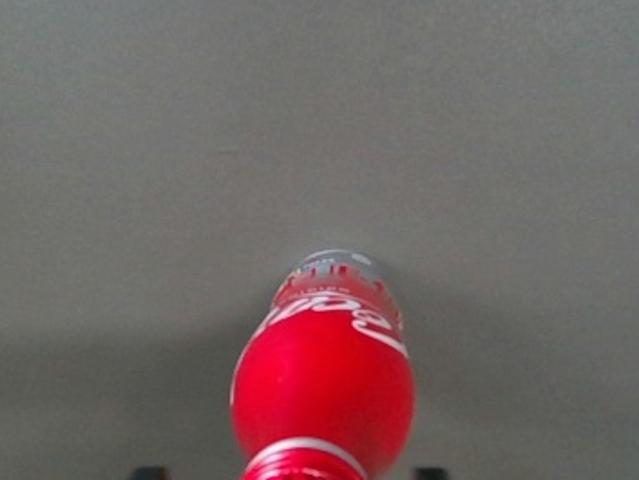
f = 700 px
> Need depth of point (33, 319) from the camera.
Roughly 302 mm from the viewpoint.
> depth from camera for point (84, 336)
Somewhere near 303 mm.
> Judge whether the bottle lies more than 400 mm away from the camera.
no
